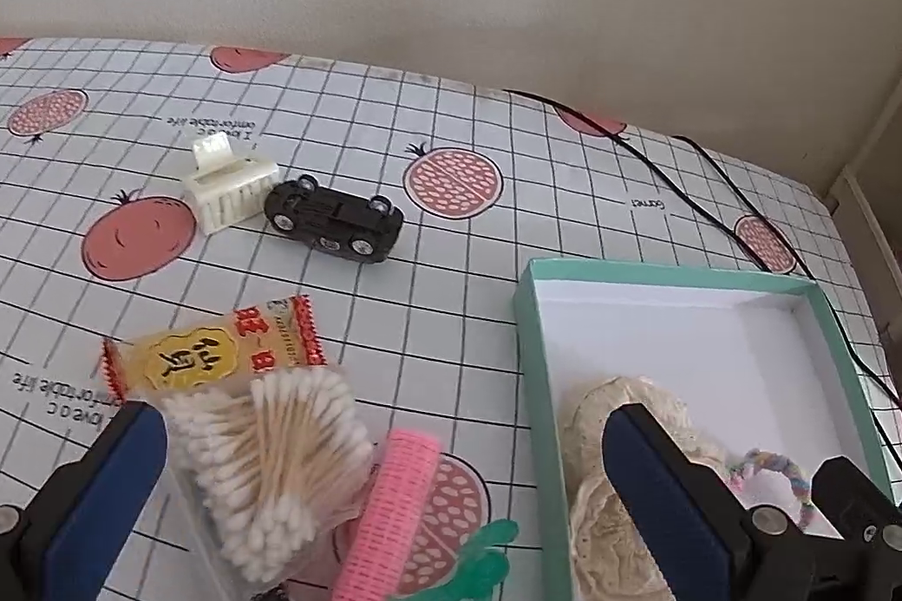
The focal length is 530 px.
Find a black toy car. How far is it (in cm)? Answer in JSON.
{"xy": [336, 221], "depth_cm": 27.8}
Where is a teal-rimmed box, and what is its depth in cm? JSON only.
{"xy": [536, 399], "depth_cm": 23.2}
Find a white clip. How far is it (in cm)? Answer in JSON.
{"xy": [224, 186], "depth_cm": 27.9}
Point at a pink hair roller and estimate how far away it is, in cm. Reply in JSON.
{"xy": [380, 546], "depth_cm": 17.6}
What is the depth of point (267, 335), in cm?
23.0
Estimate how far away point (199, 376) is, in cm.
21.2
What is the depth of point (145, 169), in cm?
32.7
